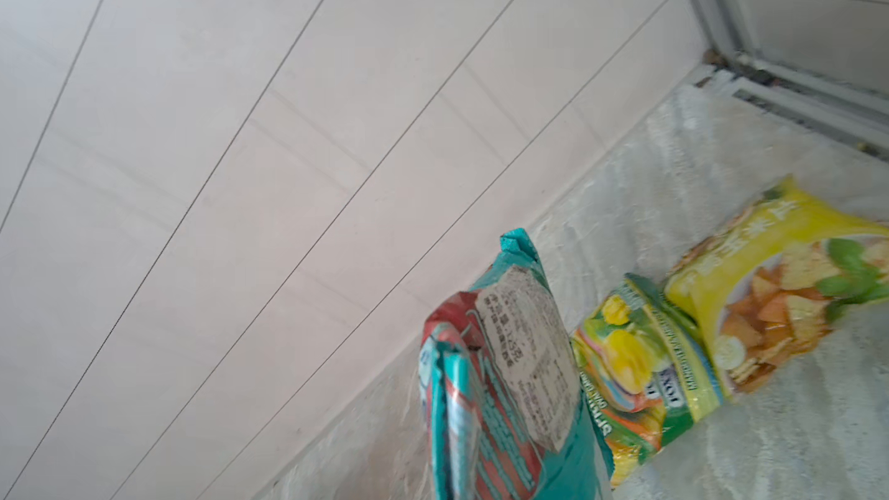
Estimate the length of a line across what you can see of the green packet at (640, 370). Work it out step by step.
True size ≈ 12.0 cm
Edges: (611, 294), (668, 441)
Size in the image = √((668 - 611)² + (441 - 294)²) = 158 px
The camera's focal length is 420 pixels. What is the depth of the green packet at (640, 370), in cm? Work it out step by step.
Depth = focal length · true size / size in the image = 420 · 12.0 / 158 = 31.9 cm
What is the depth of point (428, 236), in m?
0.550
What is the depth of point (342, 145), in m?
0.460
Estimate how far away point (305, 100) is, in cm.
42.6
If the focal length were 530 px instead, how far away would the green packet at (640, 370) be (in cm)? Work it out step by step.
Depth = focal length · true size / size in the image = 530 · 12.0 / 158 = 40.3 cm
